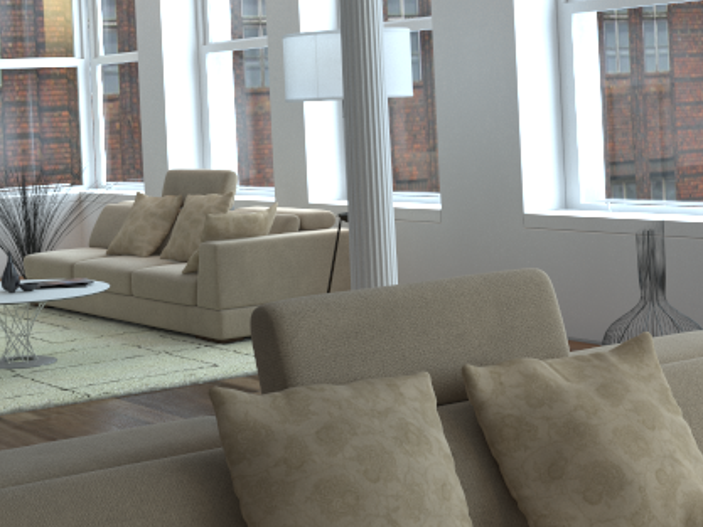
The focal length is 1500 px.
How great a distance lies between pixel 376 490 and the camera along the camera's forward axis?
9.22 ft

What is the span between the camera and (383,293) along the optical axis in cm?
322

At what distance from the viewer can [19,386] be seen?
7.33 m

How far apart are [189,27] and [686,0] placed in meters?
4.82

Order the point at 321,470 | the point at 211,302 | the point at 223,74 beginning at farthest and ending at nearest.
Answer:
the point at 223,74, the point at 211,302, the point at 321,470

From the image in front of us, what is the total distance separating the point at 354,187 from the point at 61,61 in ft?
25.5

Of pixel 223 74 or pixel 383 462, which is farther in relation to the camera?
pixel 223 74

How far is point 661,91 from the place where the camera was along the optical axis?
8.08 meters

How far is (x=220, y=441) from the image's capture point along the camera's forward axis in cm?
300

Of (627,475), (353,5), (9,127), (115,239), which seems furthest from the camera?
(9,127)

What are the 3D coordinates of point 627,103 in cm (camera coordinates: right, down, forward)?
(149, -87, 827)

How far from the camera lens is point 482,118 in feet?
28.5

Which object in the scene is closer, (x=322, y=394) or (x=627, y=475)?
(x=322, y=394)

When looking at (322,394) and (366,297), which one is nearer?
(322,394)

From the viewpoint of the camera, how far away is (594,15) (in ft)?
27.5

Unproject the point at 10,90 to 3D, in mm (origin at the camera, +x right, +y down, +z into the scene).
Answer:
(-2945, -1492, 12687)

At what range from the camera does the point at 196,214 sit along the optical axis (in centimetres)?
938

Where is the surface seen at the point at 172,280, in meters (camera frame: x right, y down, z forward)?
(-1.05, 0.10, 8.77)

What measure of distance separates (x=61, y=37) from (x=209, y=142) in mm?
2235

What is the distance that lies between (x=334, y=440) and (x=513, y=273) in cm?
80

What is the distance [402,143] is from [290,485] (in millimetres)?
7160

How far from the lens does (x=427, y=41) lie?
31.2 ft

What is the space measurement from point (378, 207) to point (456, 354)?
8.24 feet
